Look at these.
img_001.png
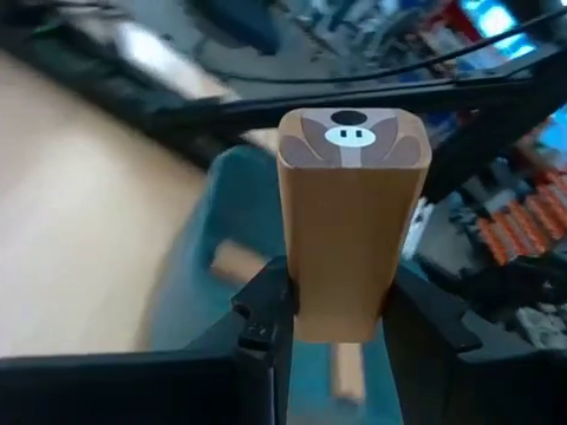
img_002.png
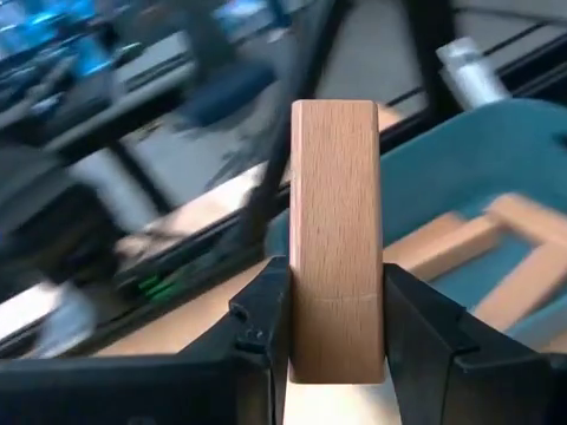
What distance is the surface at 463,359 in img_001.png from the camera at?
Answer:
I'd say 2.4 inches.
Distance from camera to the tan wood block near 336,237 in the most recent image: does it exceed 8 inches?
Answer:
no
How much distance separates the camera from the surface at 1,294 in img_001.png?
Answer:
The surface at 1,294 in img_001.png sits about 7.5 inches away.
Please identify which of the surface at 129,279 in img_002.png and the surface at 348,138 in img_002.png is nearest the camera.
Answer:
The surface at 348,138 in img_002.png sits closer.
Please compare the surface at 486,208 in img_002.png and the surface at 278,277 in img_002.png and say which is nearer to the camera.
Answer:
It looks like the surface at 278,277 in img_002.png is nearer.
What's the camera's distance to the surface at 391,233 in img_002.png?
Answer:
Close to 11.7 inches.
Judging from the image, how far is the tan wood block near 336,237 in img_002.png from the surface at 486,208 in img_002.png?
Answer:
It's about 9.2 inches.
